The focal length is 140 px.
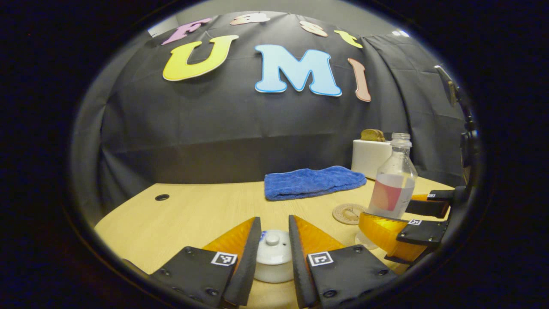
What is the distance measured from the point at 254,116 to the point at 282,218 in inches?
15.31

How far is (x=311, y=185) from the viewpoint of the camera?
39.5cm

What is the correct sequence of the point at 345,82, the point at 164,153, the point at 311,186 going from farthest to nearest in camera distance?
1. the point at 345,82
2. the point at 164,153
3. the point at 311,186

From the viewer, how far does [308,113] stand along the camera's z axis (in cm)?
50.1

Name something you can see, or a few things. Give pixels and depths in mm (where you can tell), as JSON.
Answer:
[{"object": "bottle", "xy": [394, 180]}, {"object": "round coaster", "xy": [348, 213], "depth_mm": 261}, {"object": "wooden table", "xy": [193, 214], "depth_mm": 273}, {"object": "white teapot", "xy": [272, 268]}, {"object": "folded blue towel", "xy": [313, 182], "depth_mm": 415}]

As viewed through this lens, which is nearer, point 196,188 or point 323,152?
point 196,188

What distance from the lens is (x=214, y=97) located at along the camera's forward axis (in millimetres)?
429

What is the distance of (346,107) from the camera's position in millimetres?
524

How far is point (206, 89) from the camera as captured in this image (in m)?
0.416

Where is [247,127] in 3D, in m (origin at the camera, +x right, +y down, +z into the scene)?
(-0.097, -0.128, 0.474)

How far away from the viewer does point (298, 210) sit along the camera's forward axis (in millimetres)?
312

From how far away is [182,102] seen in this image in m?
0.404

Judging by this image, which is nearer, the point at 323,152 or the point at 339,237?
the point at 339,237

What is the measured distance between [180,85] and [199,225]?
57.2 centimetres

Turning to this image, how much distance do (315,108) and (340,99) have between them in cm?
14.7

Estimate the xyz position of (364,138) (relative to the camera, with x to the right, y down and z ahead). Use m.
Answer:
(0.379, -0.096, 0.482)

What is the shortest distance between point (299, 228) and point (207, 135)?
0.466 meters

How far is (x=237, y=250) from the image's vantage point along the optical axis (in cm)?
7.4
